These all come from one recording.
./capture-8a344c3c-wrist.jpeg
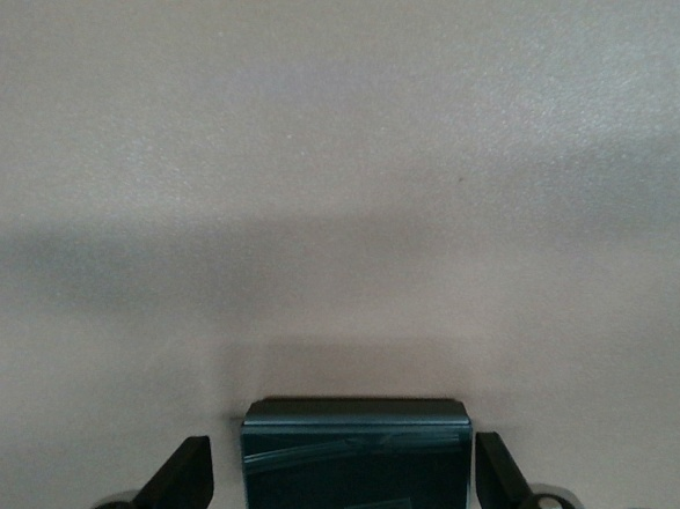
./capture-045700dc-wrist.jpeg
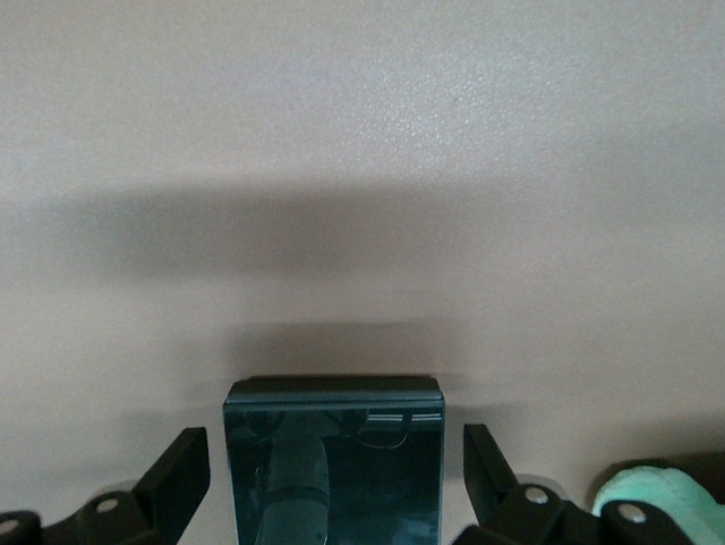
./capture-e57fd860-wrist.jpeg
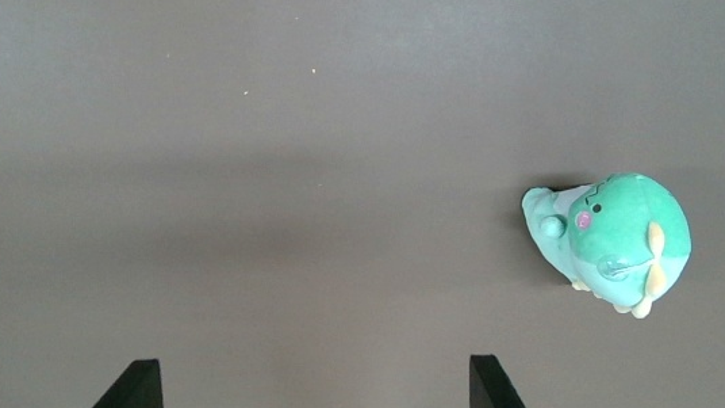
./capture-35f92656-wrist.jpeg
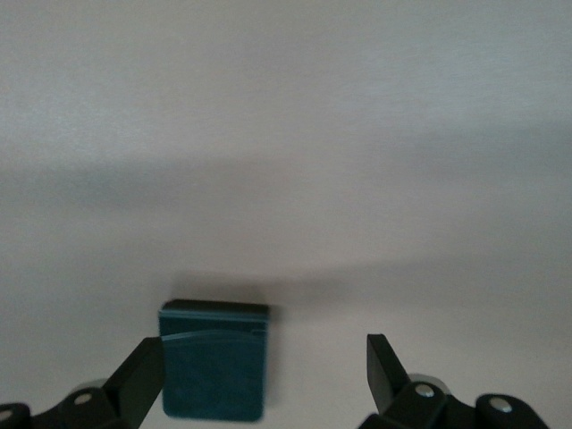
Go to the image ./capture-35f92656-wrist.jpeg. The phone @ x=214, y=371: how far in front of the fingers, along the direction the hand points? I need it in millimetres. 58 millimetres
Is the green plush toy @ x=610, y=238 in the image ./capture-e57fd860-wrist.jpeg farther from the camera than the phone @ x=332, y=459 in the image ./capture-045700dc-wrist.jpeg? Yes
